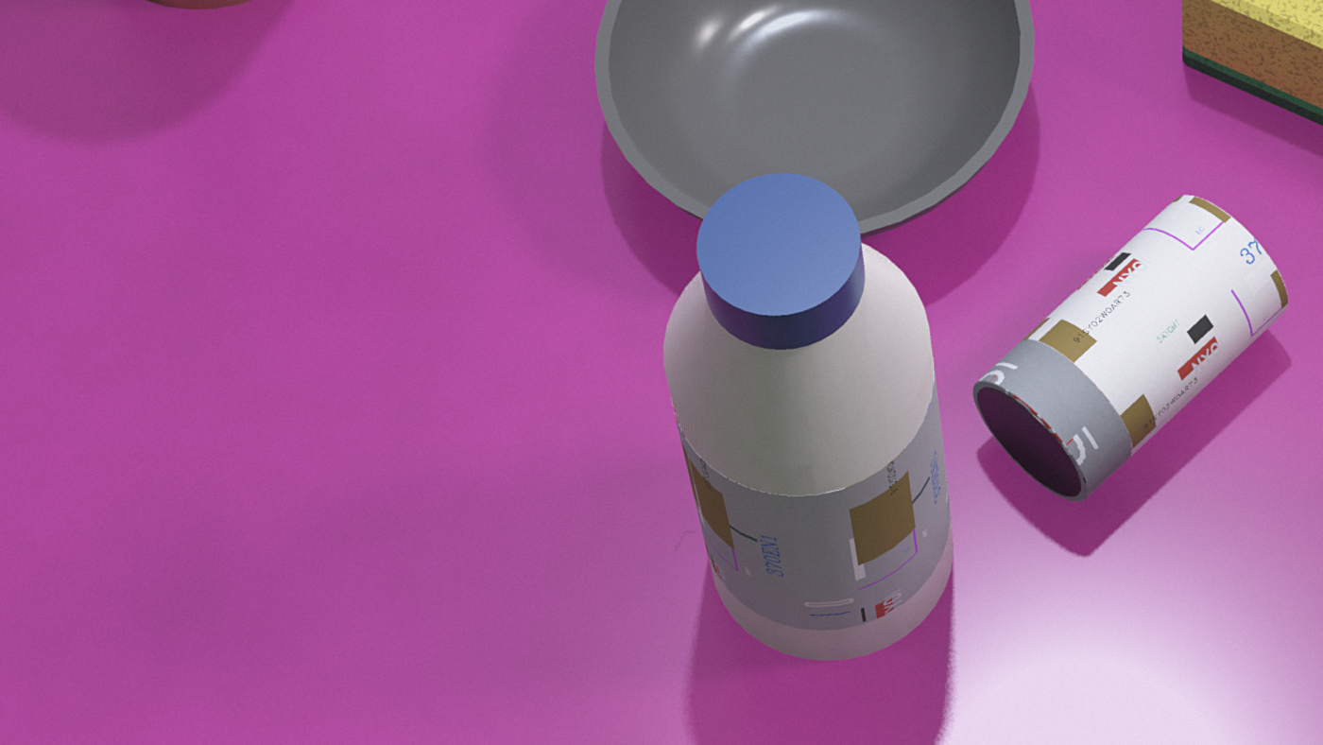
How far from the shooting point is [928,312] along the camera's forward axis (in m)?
0.887

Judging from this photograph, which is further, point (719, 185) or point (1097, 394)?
point (719, 185)

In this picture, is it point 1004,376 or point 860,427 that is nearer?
point 860,427

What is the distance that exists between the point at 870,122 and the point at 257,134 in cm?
13.9

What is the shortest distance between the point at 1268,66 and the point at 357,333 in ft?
0.676

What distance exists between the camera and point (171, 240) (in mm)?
918

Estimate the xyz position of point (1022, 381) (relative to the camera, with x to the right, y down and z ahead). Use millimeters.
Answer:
(74, 2, 840)

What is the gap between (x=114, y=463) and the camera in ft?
2.927

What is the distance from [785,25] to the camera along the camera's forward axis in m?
0.922

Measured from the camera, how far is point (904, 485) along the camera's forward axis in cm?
79.8

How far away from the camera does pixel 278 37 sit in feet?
3.086

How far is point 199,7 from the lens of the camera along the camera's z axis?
0.946m

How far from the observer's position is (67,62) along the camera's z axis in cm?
94.4

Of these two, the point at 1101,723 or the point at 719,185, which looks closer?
the point at 1101,723

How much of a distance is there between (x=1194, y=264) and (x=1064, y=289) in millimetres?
45

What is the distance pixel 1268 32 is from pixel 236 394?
0.236 metres

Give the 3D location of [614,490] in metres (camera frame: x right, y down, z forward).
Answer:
(-0.010, 0.025, 0.875)

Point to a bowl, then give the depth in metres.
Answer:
(815, 95), 0.912 metres

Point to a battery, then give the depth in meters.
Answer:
(1130, 347), 0.842 meters
